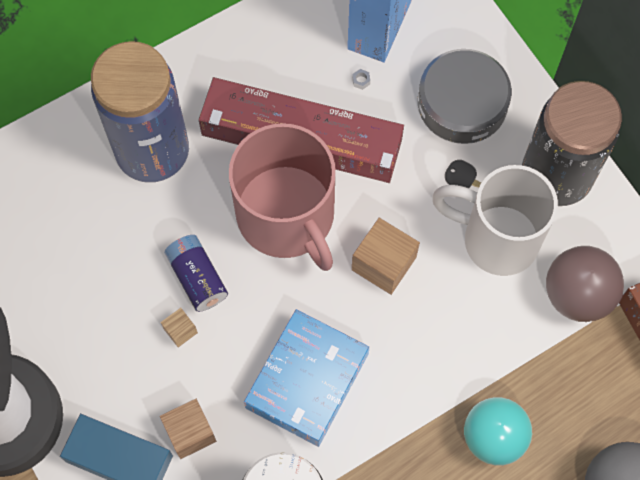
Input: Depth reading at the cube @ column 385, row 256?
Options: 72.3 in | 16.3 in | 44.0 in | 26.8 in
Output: 44.0 in
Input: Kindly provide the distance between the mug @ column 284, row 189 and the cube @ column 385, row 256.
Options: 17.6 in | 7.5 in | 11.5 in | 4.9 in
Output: 4.9 in
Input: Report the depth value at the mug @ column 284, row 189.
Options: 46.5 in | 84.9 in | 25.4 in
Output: 46.5 in
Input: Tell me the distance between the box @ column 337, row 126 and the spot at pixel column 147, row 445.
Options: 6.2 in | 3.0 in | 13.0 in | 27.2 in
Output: 13.0 in
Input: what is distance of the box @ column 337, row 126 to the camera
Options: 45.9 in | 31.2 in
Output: 45.9 in
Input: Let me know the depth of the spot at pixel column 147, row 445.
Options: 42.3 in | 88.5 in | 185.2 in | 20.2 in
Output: 42.3 in
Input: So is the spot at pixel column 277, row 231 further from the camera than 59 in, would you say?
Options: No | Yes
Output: No
